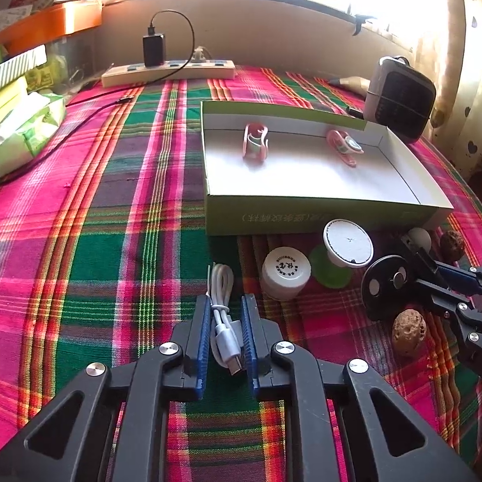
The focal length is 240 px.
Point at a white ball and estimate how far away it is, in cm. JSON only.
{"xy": [418, 234], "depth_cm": 15.2}
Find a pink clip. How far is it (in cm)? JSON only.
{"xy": [255, 143], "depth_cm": 20.5}
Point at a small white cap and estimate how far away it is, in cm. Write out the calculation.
Position in the image: (286, 270)
Endpoints: (269, 295), (299, 251)
Size in pixels = √((299 − 269)² + (295 − 251)²) = 53 px
Actual size ≈ 3.0 cm
Depth = focal length × actual size / size in pixels = 240 × 3.0 / 53 = 13.6 cm
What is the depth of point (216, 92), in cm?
31.4
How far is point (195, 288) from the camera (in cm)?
13.6
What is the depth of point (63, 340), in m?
0.109
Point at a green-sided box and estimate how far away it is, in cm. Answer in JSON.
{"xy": [303, 187], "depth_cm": 19.3}
